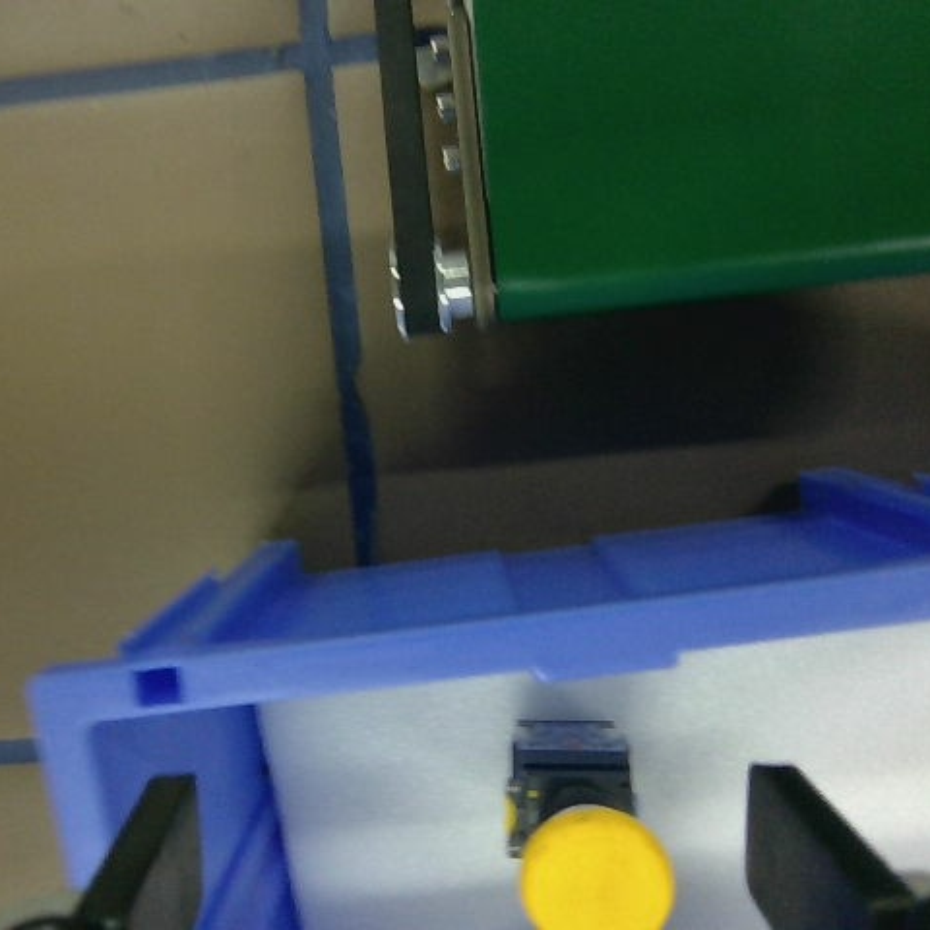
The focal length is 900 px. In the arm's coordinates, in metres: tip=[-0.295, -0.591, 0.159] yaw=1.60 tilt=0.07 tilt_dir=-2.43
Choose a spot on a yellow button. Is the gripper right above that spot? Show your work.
Yellow button: at (597, 872)
Where the gripper would land: (458, 604)
Error right in the image ~ 0.034 m
Error up in the image ~ -0.049 m
Image right, in the arm's axes = (cos(yaw), sin(yaw)) = (cos(1.60), sin(1.60)) = (-0.029, 1.000)
Image up, in the arm's axes = (-sin(yaw), cos(yaw)) = (-1.000, -0.029)
Move = error right * image right + error up * image up = 0.034 * (-0.029, 1.000) + (-0.049) * (-1.000, -0.029) = (0.048, 0.035) m
New position = tip + move = (-0.295, -0.591) + (0.048, 0.035) = (-0.247, -0.556) m
Length of the move = sqrt(0.048**2 + 0.035**2) = 0.059 m
Lined up (within 0.02 m)? 0.059 >= 0.02, so no
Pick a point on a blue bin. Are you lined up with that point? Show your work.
Blue bin: at (615, 628)
Where the gripper would land: (458, 604)
Error right in the image ~ 0.031 m
Error up in the image ~ 0.023 m (measured parallel to the ground, though from here the point appears below the landing spot)
Image right, in the arm's axes = (cos(yaw), sin(yaw)) = (cos(1.60), sin(1.60)) = (-0.029, 1.000)
Image up, in the arm's axes = (-sin(yaw), cos(yaw)) = (-1.000, -0.029)
Move = error right * image right + error up * image up = 0.031 * (-0.029, 1.000) + 0.023 * (-1.000, -0.029) = (-0.024, 0.030) m
New position = tip + move = (-0.295, -0.591) + (-0.024, 0.030) = (-0.319, -0.561) m
Length of the move = sqrt((-0.024)**2 + 0.030**2) = 0.038 m
Lined up (within 0.02 m)? 0.038 >= 0.02, so no
